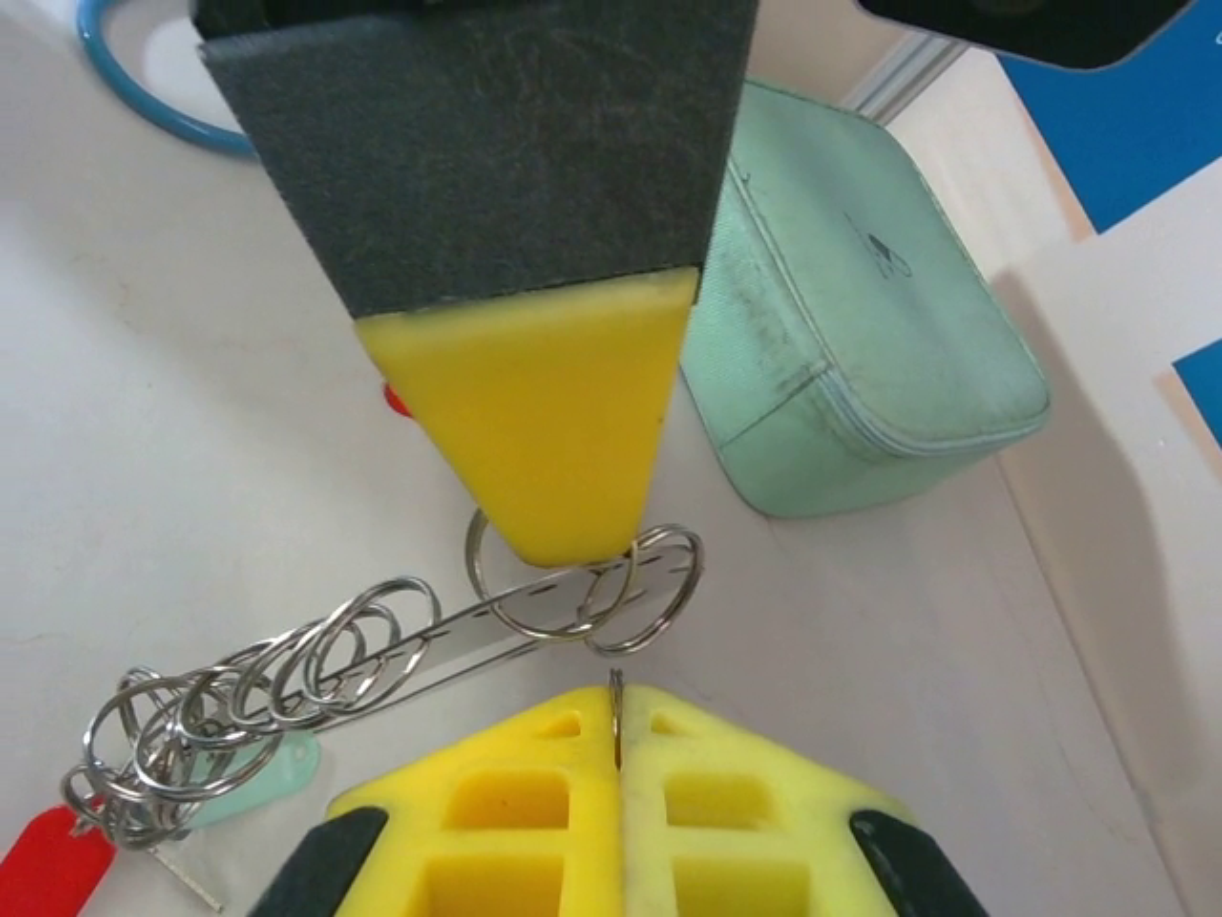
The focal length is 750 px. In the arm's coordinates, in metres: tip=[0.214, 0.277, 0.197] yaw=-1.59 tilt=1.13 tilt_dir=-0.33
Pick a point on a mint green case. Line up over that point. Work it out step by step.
Mint green case: at (860, 367)
Going straight down, the gripper lands at: (275, 844)
Gap right in the picture ≈ 0.205 m
Gap up in the picture ≈ 0.216 m
Picture right, in the arm's axes = (cos(yaw), sin(yaw)) = (cos(-1.59), sin(-1.59)) = (-0.019, -1.000)
Picture up, in the arm's axes = (-sin(yaw), cos(yaw)) = (1.000, -0.019)
Move = gap right × picture right + gap up × picture up = 0.205 × (-0.019, -1.000) + 0.216 × (1.000, -0.019) = (0.212, -0.209) m
New position = tip + move = (0.214, 0.277) + (0.212, -0.209) = (0.426, 0.068) m
Length of the move = √(0.212² + (-0.209)²) = 0.298 m
Lined up to begin with (within 0.02 m)? 0.298 ≥ 0.02, so no
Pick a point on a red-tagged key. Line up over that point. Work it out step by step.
Red-tagged key: at (52, 868)
Going straight down, the gripper lands at: (275, 844)
Gap right in the picture ≈ -0.054 m
Gap up in the picture ≈ -0.009 m
Picture right, in the arm's axes = (cos(yaw), sin(yaw)) = (cos(-1.59), sin(-1.59)) = (-0.019, -1.000)
Picture up, in the arm's axes = (-sin(yaw), cos(yaw)) = (1.000, -0.019)
Move = gap right × picture right + gap up × picture up = -0.054 × (-0.019, -1.000) + (-0.009) × (1.000, -0.019) = (-0.008, 0.054) m
New position = tip + move = (0.214, 0.277) + (-0.008, 0.054) = (0.206, 0.331) m
Length of the move = √((-0.008)² + 0.054²) = 0.055 m
Lined up to begin with (within 0.02 m)? 0.055 ≥ 0.02, so no
